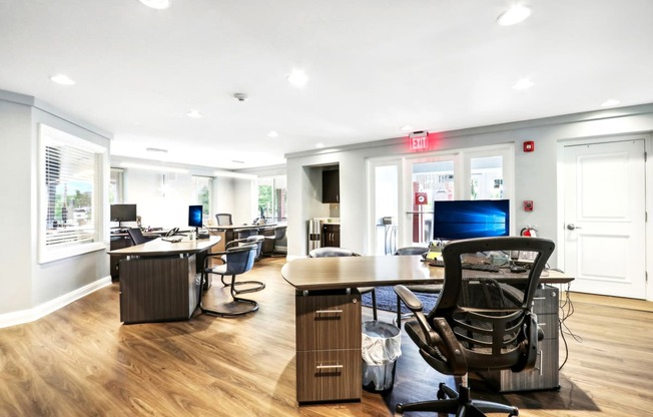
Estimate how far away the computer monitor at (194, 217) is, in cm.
435.9
